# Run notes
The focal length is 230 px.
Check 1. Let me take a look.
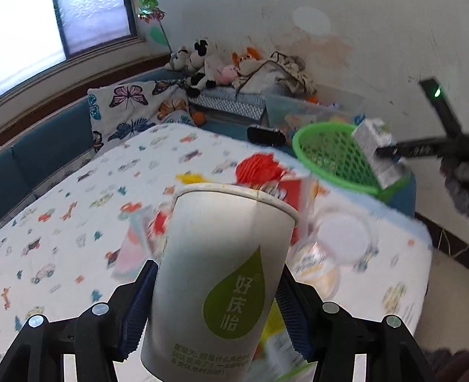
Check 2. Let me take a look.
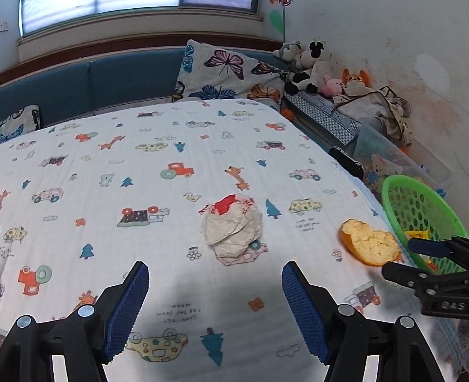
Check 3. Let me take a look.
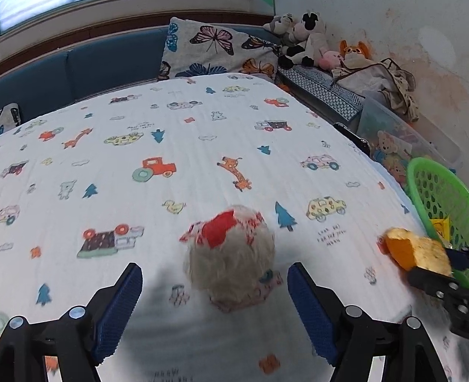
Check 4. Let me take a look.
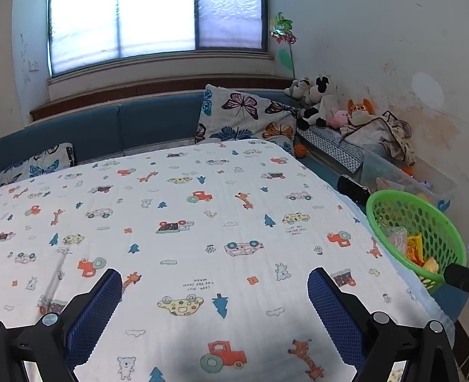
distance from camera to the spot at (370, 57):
98 cm
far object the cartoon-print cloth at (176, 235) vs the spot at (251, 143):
The spot at (251, 143)
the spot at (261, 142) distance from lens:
67 cm
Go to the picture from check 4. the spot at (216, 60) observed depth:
181 cm
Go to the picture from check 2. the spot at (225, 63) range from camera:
105 cm
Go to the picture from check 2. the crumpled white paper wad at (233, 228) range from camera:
19 cm
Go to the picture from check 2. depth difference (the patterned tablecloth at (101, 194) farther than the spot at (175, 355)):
11 cm
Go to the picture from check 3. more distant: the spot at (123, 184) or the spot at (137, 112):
The spot at (137, 112)
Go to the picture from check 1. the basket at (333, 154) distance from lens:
58 cm
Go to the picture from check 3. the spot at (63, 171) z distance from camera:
21 cm
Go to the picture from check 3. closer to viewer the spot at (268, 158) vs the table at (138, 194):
The table at (138, 194)
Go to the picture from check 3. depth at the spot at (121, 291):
8 cm
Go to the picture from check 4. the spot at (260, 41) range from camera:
192 cm
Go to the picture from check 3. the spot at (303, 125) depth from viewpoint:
32 cm
